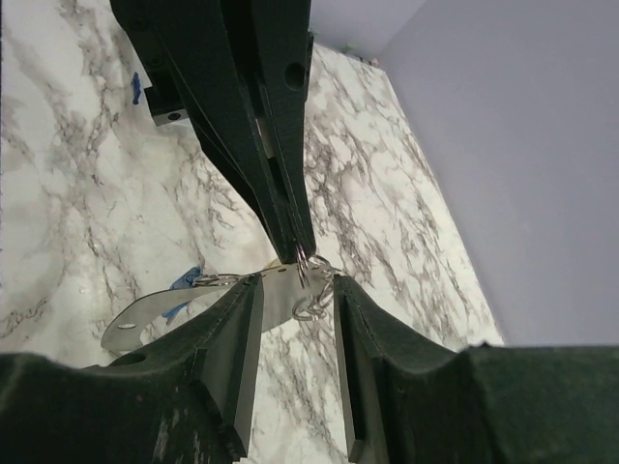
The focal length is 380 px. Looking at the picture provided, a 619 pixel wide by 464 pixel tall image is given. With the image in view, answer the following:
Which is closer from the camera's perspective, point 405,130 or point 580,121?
point 580,121

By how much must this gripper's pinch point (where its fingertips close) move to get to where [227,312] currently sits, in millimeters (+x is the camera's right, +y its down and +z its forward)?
(-17, 1, -48)

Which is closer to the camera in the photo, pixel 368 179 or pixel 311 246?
pixel 311 246

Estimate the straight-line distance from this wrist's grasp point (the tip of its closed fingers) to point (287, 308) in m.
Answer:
0.04

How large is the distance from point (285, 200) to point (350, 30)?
80.0cm

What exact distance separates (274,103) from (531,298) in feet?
2.19

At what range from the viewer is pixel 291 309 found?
0.625 ft

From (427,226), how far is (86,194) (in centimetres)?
54.2

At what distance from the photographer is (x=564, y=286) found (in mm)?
614

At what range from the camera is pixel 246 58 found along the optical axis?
0.13 meters

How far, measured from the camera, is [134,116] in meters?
0.44

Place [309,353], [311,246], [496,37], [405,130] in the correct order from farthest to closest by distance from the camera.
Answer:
[405,130] → [496,37] → [309,353] → [311,246]

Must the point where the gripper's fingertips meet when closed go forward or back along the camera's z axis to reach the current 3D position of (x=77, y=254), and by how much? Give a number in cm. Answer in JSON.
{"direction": "forward", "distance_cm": 19.1}

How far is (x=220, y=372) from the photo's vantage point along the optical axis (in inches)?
3.36

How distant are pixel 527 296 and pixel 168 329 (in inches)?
23.51

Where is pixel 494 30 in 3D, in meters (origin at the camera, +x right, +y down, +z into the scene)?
(0.339, -0.381, 0.698)

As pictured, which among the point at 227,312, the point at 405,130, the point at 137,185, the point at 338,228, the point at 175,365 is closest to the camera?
the point at 175,365

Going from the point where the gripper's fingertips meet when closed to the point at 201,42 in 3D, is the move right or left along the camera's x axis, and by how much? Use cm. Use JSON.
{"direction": "left", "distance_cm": 2.9}

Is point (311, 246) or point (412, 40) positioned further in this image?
point (412, 40)

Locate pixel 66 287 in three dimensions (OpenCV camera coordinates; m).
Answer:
(-0.212, 0.046, 0.323)

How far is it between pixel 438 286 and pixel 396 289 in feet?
0.35

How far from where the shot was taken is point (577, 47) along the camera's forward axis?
595 mm

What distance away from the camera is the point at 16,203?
33.0 centimetres

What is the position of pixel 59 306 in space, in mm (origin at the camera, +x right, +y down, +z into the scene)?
(-212, 61, 315)

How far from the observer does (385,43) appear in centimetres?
89.0

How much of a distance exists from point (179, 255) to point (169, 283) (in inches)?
1.29

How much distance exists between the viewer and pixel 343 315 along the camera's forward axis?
0.12 metres
